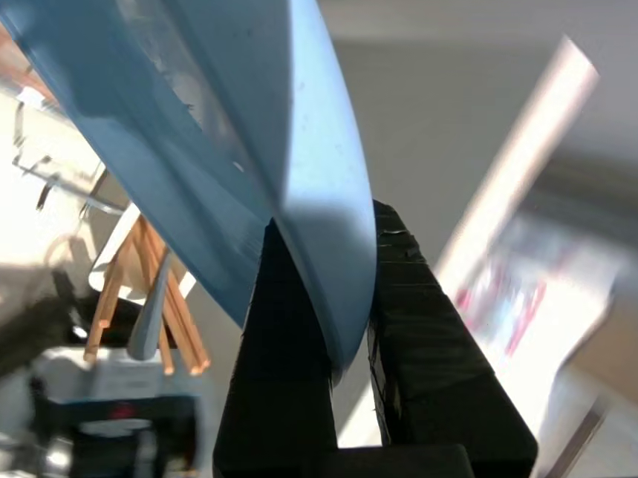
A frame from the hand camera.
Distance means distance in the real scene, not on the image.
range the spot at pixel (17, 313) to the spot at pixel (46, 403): 0.272 metres.
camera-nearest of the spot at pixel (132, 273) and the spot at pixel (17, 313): The spot at pixel (132, 273).
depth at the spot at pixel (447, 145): 0.257 metres.
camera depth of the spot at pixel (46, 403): 0.707 metres.
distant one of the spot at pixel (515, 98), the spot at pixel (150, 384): The spot at pixel (150, 384).
